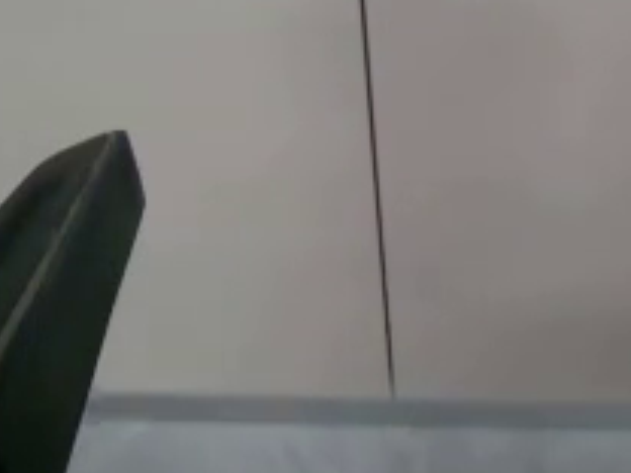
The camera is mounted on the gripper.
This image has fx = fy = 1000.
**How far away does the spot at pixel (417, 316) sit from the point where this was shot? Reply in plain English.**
The depth of the spot at pixel (417, 316) is 27.8 inches.

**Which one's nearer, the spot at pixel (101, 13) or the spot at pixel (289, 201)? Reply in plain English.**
Weighing the spot at pixel (101, 13) against the spot at pixel (289, 201) for camera distance, the nearer is the spot at pixel (101, 13).

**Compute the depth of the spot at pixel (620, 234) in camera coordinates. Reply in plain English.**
The picture puts the spot at pixel (620, 234) at a depth of 24.7 inches.

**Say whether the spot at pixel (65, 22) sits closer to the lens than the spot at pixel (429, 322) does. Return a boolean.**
True

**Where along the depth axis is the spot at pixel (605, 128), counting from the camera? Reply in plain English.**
The estimated depth of the spot at pixel (605, 128) from the camera is 22.3 inches.

